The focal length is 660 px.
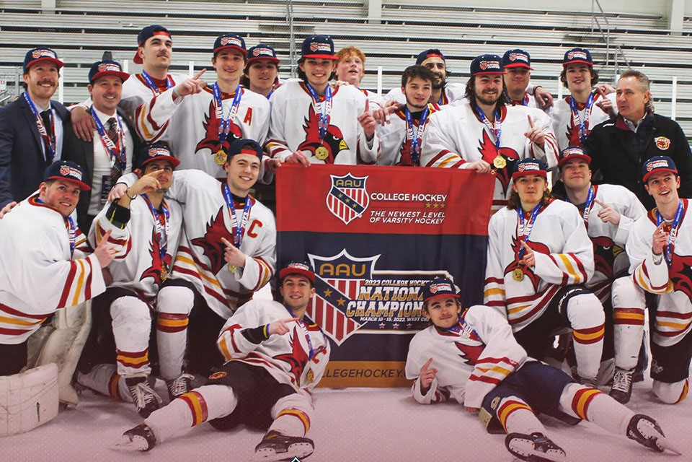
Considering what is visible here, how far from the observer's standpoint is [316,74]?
404 centimetres

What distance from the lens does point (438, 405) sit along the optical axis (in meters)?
3.32

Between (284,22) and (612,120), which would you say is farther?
(284,22)

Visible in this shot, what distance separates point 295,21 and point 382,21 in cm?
167

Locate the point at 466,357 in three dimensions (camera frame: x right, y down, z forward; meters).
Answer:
(0.61, 0.64, 3.34)

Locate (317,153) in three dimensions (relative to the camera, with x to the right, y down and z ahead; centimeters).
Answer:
(-17, -47, 399)

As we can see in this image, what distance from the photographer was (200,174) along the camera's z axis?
3.61 meters

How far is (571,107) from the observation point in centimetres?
452

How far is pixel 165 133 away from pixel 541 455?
8.93ft

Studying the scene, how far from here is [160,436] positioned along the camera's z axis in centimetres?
268

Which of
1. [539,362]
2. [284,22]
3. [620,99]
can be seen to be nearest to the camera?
[539,362]

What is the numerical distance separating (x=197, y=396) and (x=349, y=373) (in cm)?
104

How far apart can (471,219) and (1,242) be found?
2.36 m

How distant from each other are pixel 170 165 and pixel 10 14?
990 cm

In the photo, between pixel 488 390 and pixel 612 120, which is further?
pixel 612 120

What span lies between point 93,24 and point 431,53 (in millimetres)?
8816

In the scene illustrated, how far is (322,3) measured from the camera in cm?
1216

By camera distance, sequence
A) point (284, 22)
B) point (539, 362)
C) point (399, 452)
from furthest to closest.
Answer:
1. point (284, 22)
2. point (539, 362)
3. point (399, 452)

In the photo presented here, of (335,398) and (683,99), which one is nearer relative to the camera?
(335,398)

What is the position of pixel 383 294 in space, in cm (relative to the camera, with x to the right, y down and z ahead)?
(21, 35, 362)

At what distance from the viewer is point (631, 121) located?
4.22m

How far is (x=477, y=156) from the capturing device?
3.98 meters

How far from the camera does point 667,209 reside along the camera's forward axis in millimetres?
3482
